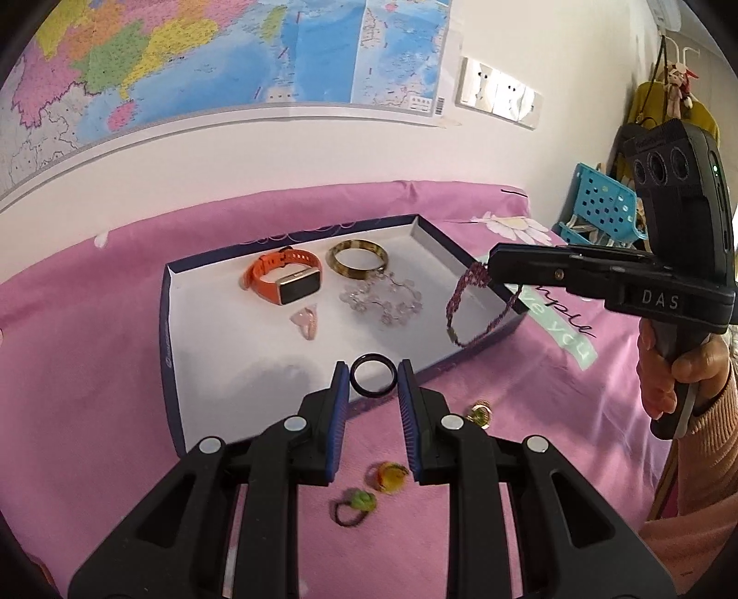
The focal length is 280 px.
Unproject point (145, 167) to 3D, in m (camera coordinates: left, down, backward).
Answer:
(0.254, -0.146, -0.216)

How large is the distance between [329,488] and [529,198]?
0.748m

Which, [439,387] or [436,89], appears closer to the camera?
[439,387]

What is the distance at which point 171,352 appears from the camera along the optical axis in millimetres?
165

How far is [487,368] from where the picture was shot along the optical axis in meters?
0.222

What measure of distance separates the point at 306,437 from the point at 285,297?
0.574ft

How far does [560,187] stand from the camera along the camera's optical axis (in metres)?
0.666

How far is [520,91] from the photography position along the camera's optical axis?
1.233 feet

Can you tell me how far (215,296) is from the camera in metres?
0.232

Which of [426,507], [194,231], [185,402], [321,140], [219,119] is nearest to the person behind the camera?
[426,507]

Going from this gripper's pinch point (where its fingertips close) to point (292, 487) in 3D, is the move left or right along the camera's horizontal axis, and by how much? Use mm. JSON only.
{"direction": "left", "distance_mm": 20}

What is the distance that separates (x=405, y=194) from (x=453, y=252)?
14.7 cm

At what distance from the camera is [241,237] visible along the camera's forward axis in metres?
0.314

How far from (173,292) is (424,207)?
37.2cm

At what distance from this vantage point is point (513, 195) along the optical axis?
534 millimetres

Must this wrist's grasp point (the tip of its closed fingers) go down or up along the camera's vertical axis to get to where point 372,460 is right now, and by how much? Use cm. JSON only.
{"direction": "down", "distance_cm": 6.8}

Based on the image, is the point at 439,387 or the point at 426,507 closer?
the point at 426,507

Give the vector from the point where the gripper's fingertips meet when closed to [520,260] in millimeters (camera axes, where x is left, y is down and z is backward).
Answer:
(-78, -54, -2)

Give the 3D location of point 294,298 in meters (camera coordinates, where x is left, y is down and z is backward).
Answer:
(0.068, 0.001, -0.243)

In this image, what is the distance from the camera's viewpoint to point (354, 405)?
0.159 meters

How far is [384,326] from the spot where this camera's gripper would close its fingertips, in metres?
0.111

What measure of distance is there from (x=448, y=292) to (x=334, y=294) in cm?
11.8

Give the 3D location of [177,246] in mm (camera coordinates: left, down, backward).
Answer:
(228, -60, -274)

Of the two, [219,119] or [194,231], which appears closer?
[219,119]

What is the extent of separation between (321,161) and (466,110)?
0.845 feet

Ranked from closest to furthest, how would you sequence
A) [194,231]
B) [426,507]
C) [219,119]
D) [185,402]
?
[426,507] → [185,402] → [219,119] → [194,231]

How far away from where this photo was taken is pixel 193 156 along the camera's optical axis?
0.245 metres
